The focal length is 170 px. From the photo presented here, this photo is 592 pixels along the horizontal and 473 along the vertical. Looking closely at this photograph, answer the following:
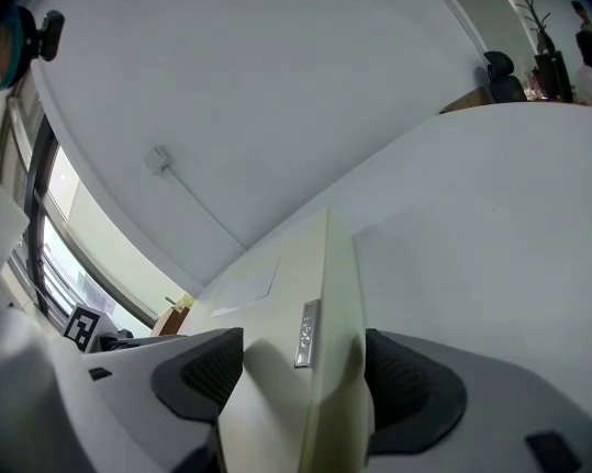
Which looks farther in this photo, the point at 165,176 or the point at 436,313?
the point at 165,176

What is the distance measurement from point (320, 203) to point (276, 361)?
0.410 m

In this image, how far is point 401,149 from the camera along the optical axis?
1.152 feet

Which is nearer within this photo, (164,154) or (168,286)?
(164,154)

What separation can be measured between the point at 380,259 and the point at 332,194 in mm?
303

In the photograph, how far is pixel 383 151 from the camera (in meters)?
0.426

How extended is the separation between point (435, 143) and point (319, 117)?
1.271 feet

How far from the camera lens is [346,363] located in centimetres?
7.2

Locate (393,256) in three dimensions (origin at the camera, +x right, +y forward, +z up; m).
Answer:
(0.097, 0.150, -0.019)

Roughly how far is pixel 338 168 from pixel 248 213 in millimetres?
366

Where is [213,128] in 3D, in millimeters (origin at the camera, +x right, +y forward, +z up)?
(-278, 482, 367)

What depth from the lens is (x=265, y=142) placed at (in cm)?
51.9

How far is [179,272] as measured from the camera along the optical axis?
2.092ft

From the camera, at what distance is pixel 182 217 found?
0.578 m

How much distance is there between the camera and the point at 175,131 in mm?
462

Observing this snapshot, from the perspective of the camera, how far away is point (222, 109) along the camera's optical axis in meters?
0.461

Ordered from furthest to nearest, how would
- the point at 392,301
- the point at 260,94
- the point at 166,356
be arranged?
the point at 260,94 > the point at 392,301 > the point at 166,356

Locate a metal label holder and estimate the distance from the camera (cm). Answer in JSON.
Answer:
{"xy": [305, 335], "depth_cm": 7.6}
